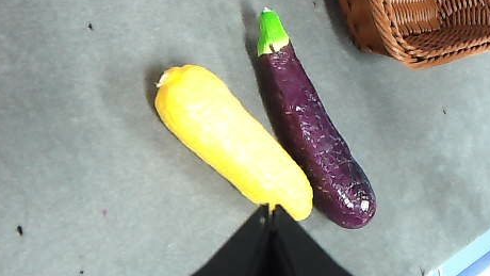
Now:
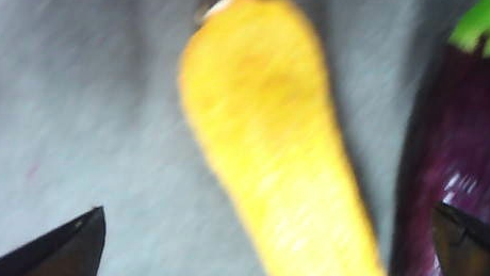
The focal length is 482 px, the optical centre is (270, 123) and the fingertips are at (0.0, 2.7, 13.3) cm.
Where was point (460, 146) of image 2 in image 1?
[291, 92]
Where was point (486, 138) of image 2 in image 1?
[298, 83]
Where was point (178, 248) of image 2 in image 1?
[198, 220]
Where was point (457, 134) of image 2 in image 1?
[286, 88]
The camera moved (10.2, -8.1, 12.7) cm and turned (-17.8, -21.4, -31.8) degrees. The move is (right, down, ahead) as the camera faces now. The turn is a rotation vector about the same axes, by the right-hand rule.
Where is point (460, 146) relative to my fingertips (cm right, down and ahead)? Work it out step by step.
Match in image 1: (291, 92)
Lens distortion: small
Corrected for the turn = (291, 92) rotated by (17.8, 21.4, 31.8) degrees = (545, 3)
Disparity in y = 3 - 146 = -143 px
Pixels from centre = 3 - 123 = -120 px
Depth = (focal length * move down - pixels from centre * move ahead) / disparity = (482 * (-8.1) - (-120) * 12.7) / (-143) = (-3904.2 - (-1524)) / (-143) = -2380.2 / (-143) = 16.6 cm
Right of the camera = (x - centre x) * depth / focal length = (460 - 270) * 16.6 / 482 = 6.5 cm
Down from the camera = (y - centre y) * depth / focal length = (146 - 123) * 16.6 / 482 = 0.8 cm
Offset = (right, down, depth) - fingertips = (6.5, 0.8, 16.6) - (0.0, 2.7, 13.3) = (6.5, -1.9, 3.3) cm
If I closed now, would that point be between the fingertips? no
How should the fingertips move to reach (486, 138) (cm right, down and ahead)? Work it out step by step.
Match in image 1: (298, 83)
Lens distortion: small
Corrected for the turn = (298, 83) rotated by (17.8, 21.4, 31.8) degrees = (560, -2)
Disparity in y = -2 - 138 = -140 px
Pixels from centre = -2 - 123 = -125 px
Depth = (focal length * move down - pixels from centre * move ahead) / disparity = (482 * (-8.1) - (-125) * 12.7) / (-140) = (-3904.2 - (-1587.5)) / (-140) = -2316.7 / (-140) = 16.5 cm
Right of the camera = (x - centre x) * depth / focal length = (486 - 270) * 16.5 / 482 = 7.4 cm
Down from the camera = (y - centre y) * depth / focal length = (138 - 123) * 16.5 / 482 = 0.5 cm
Offset = (right, down, depth) - fingertips = (7.4, 0.5, 16.5) - (0.0, 2.7, 13.3) = (7.4, -2.2, 3.2) cm
If I closed now, would that point be between the fingertips? no
